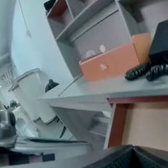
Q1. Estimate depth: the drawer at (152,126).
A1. about 21.6 cm

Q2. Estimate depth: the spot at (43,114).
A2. about 169.6 cm

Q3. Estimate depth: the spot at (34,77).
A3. about 164.9 cm

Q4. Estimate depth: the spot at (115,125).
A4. about 26.7 cm

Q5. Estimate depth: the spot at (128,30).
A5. about 41.8 cm

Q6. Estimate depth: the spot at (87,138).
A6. about 94.4 cm

